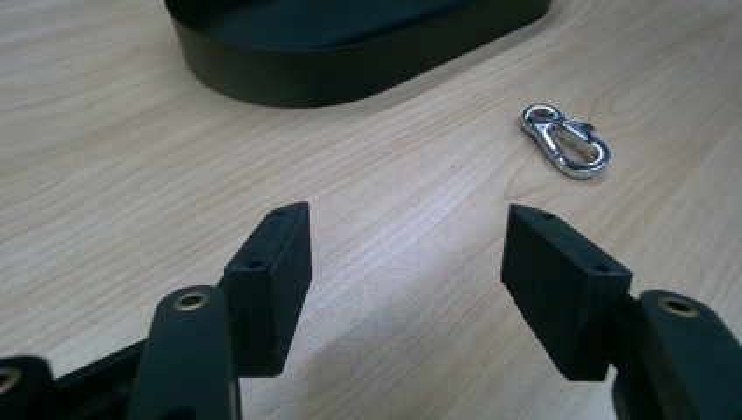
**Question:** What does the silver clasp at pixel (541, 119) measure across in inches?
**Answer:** About 0.9 in

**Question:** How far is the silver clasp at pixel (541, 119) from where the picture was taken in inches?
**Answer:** About 7.3 in

